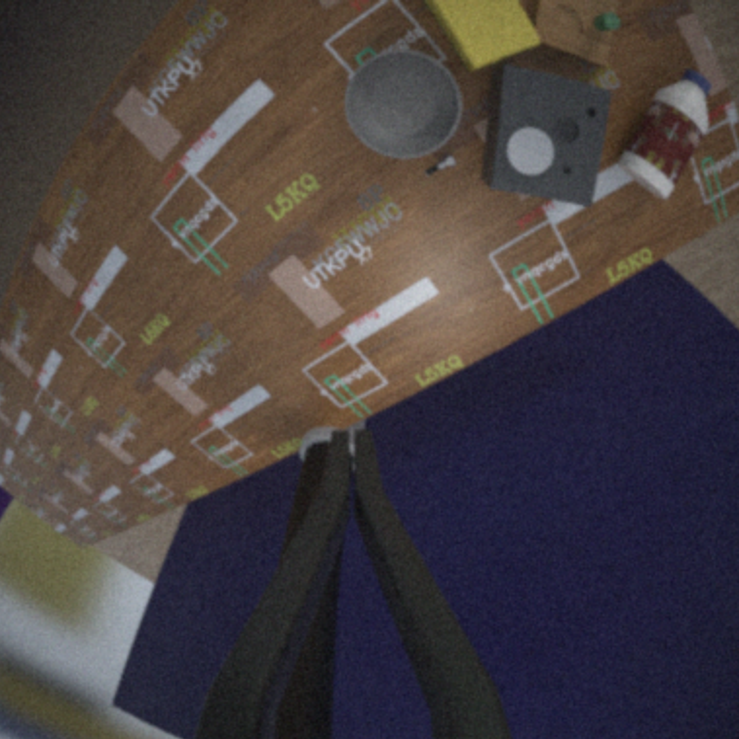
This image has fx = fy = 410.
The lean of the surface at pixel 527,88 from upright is 90 degrees.
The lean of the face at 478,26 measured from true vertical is 90 degrees.
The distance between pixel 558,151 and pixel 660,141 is 4.1 inches.
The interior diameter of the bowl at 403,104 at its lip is 3.7 inches.
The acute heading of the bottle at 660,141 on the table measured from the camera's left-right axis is 67 degrees.
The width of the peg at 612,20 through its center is 0.7 inches.
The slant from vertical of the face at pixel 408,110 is 90 degrees.
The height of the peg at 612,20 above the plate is 0.9 inches.
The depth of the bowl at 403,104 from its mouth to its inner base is 1.0 inches.
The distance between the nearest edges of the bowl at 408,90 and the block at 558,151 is 1.2 inches.
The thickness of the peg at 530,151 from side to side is 1.6 inches.
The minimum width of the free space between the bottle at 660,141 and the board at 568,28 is 2.2 inches.
